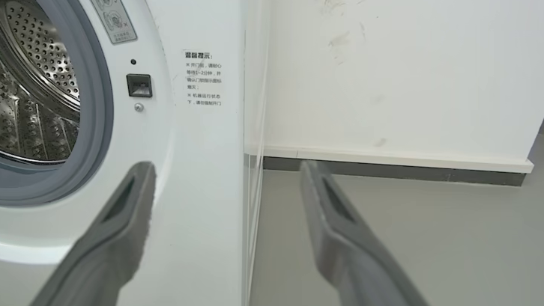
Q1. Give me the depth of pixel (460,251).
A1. about 84.8 cm

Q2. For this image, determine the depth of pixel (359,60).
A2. about 89.5 cm

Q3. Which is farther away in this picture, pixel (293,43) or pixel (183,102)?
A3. pixel (293,43)

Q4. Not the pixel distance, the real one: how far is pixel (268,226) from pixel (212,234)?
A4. about 48.5 cm

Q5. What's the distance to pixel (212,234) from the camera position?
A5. about 39.9 cm

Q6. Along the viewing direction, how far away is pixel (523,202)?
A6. about 99.5 cm

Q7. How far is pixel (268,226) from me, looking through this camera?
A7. about 87.3 cm

